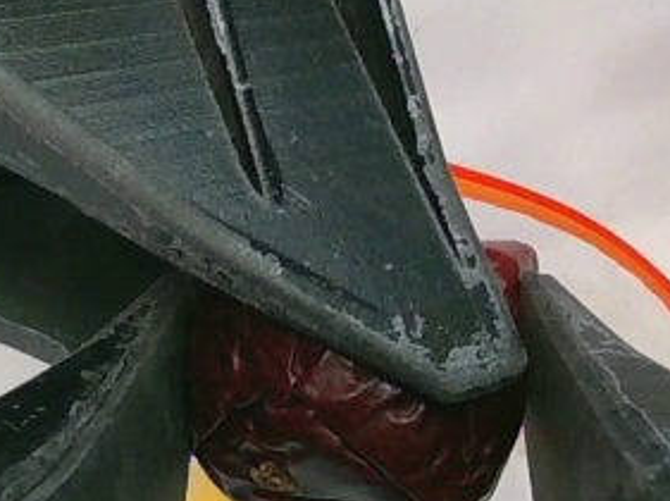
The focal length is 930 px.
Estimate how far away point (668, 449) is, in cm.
8.0
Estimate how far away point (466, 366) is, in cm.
11.1
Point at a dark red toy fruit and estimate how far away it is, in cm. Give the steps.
Pixel: (363, 468)
Endpoints: (194, 402), (495, 486)
Size in pixels = √((495 - 194)² + (486 - 402)²) = 313 px
Physical size ≈ 4.2 cm
Depth = focal length · physical size / size in pixels = 930 · 4.2 / 313 = 12.5 cm
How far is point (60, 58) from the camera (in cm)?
11.4
